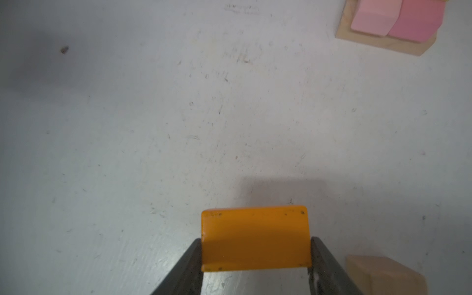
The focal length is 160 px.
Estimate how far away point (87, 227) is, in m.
0.138
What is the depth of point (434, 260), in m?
0.110
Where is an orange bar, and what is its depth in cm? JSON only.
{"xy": [259, 238], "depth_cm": 8.5}
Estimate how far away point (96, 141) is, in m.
0.155
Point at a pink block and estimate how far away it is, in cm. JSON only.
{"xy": [418, 22], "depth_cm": 12.2}
